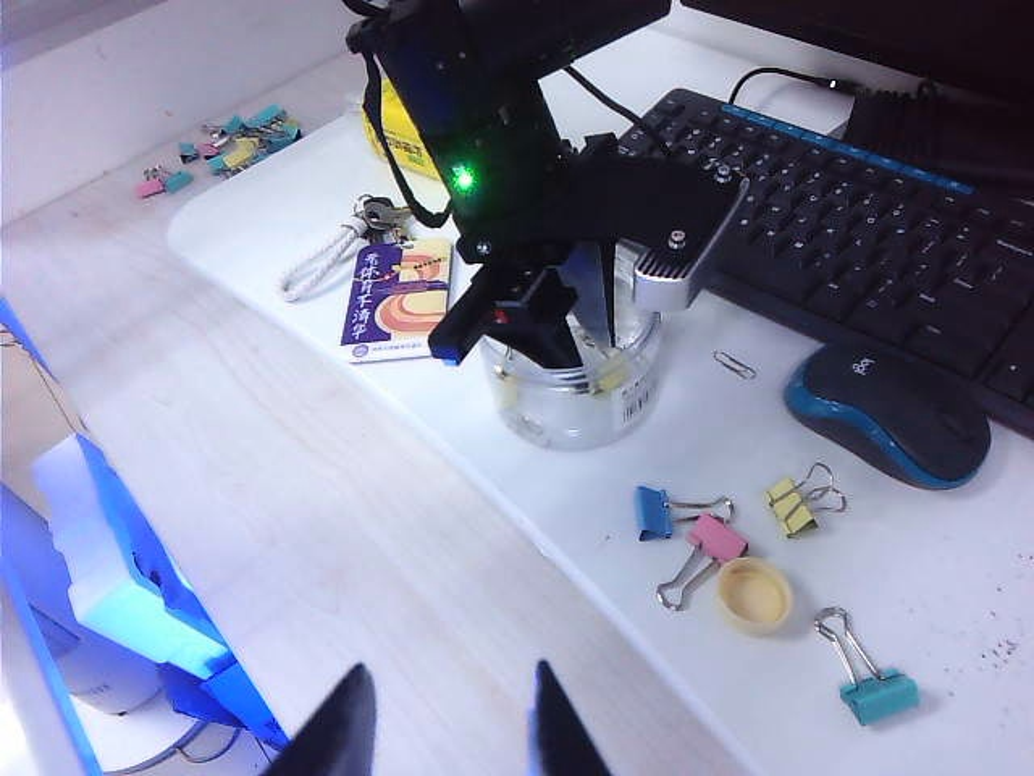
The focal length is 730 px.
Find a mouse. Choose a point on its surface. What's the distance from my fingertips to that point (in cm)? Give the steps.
Where the fingertips would meet: at (457, 671), depth ≈ 9.6 cm
Mouse: at (913, 424), depth ≈ 35.3 cm
Forward = object depth - fingertip depth = 35.3 - 9.6 = 25.7 cm
Right of the fingertips ≈ 19.4 cm
Down from the fingertips ≈ -1.9 cm
Straight-line distance = sqrt(forward^2 + right^2 + down^2) = sqrt(25.7^2 + 19.4^2 + (-1.9)^2) = 32.3 cm
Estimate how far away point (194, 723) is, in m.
1.115
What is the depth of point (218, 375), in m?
0.564
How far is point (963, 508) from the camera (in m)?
0.353
